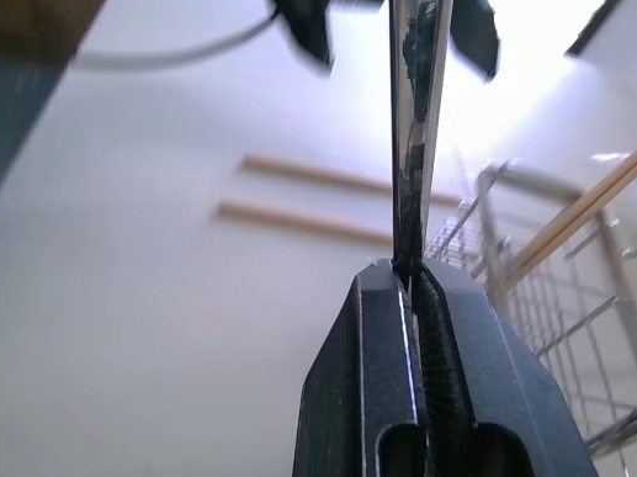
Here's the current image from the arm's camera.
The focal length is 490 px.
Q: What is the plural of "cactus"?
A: Cacti or cactuses
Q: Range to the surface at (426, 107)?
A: about 8.0cm
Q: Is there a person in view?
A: No, there is no person in view.
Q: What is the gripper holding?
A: A thin, shiny, flat strip
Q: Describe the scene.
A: Dark gripper jaws rise from the bottom of the view, with a thin reflective piece between them. Behind is a pale, blurry surface with two light brown bars, and a metal wire rack stands on the right. Bright light washes out the upper right.
